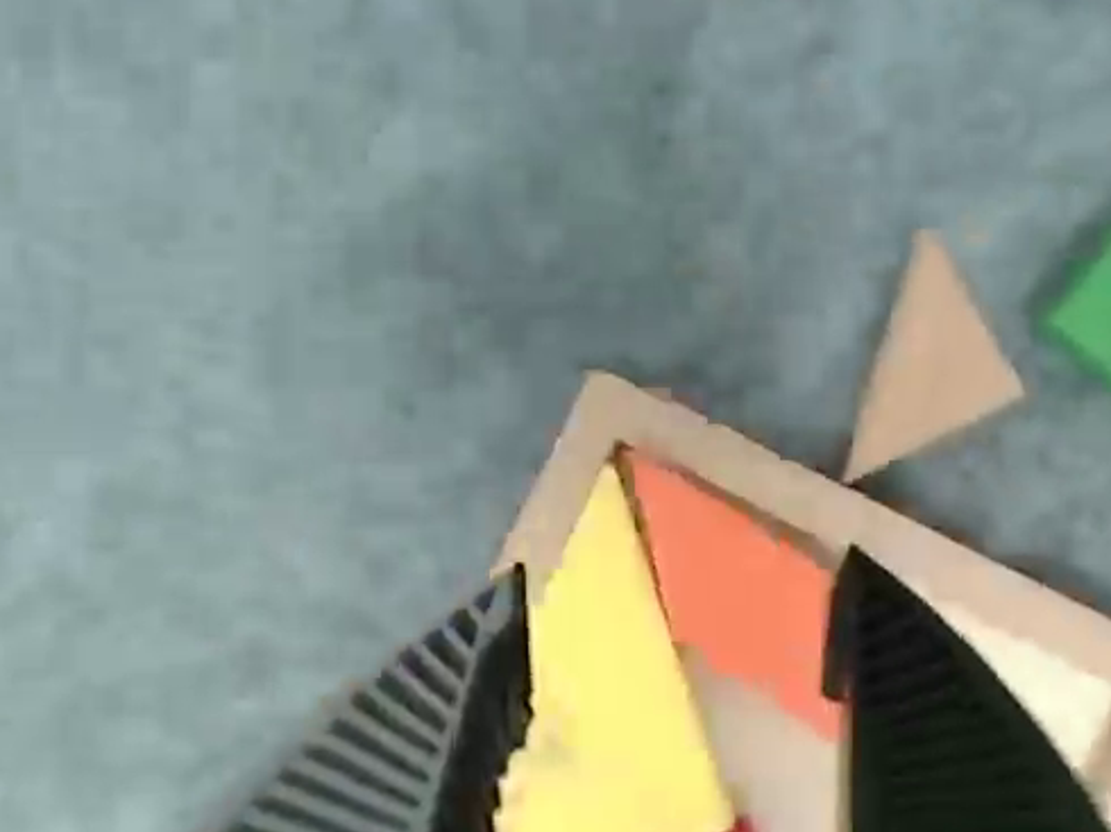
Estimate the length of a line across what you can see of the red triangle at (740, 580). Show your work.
Real size ≈ 2.3 cm
Edge pixels: (698, 646), (772, 532)
Size in the image = √((772 - 698)² + (646 - 532)²) = 136 px
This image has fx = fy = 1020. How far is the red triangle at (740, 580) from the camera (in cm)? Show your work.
Distance from the camera = focal length · real size / size in the image = 1020 · 2.3 / 136 = 17.2 cm
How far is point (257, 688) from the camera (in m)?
0.193
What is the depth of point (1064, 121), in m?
0.178
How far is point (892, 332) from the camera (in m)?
0.181
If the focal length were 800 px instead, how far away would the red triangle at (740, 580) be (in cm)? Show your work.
Distance from the camera = focal length · real size / size in the image = 800 · 2.3 / 136 = 13.5 cm
